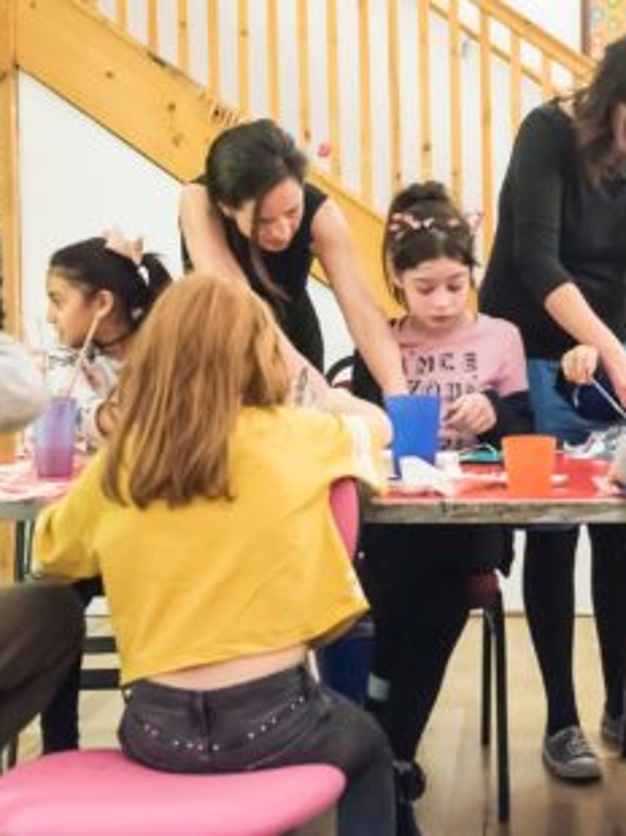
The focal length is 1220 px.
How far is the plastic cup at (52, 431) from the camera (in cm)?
179.5
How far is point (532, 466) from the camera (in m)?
1.613
